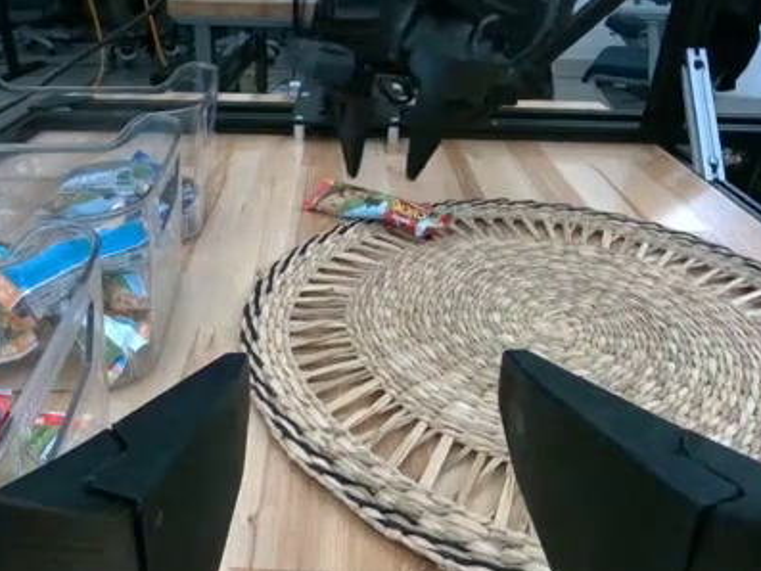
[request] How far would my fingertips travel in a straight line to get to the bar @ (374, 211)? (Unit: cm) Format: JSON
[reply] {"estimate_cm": 40.1}
